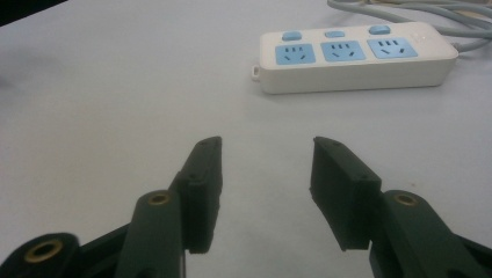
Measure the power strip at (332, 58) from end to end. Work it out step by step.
Real size ≈ 16.3 cm
Endpoints: (260, 62), (457, 52)
Size in the image = sqrt((457 - 260)^2 + (62 - 52)^2) = 197 px
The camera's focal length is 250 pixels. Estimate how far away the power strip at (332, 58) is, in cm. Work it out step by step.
Distance from the camera = focal length * real size / size in the image = 250 * 16.3 / 197 = 20.7 cm
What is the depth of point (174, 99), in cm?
25.0
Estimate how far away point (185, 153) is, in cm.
20.1
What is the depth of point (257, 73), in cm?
26.0
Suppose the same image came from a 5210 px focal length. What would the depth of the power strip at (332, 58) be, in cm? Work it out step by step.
Distance from the camera = focal length * real size / size in the image = 5210 * 16.3 / 197 = 431.1 cm
